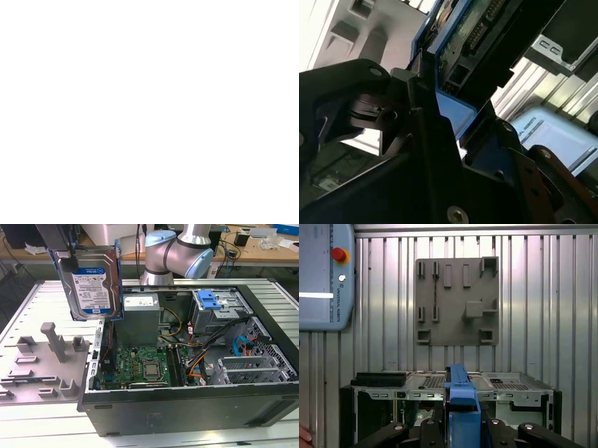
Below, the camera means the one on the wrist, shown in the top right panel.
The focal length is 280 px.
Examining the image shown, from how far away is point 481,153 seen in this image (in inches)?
5.06

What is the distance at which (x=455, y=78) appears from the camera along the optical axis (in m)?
0.133

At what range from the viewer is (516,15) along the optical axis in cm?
11.7

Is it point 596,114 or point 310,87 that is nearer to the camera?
point 310,87

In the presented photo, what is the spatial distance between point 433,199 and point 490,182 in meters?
0.029

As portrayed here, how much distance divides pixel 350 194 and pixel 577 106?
575 millimetres

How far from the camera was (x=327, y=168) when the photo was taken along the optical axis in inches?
65.61

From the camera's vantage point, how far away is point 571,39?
34.8 centimetres

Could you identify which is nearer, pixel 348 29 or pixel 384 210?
pixel 384 210

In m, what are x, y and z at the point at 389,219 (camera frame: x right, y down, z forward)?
(-0.014, 0.025, 0.067)

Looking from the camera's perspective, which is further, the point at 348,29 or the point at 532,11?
the point at 348,29

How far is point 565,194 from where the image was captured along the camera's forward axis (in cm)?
11.1

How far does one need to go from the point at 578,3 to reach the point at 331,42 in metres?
0.370

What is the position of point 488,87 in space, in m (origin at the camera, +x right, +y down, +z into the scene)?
(0.019, -0.012, 0.134)

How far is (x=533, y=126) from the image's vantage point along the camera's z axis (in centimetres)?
54.0

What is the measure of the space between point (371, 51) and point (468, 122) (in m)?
0.275

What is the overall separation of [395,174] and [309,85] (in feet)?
0.132

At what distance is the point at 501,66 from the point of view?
0.422 ft

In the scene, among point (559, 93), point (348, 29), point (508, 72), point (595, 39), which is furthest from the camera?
point (559, 93)

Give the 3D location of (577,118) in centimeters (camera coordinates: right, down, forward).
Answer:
(26.3, 1.4, 58.9)

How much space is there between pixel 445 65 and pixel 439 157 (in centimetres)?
6.9

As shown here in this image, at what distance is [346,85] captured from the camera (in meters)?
0.094

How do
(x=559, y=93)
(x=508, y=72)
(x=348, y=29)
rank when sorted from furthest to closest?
(x=559, y=93) > (x=348, y=29) > (x=508, y=72)
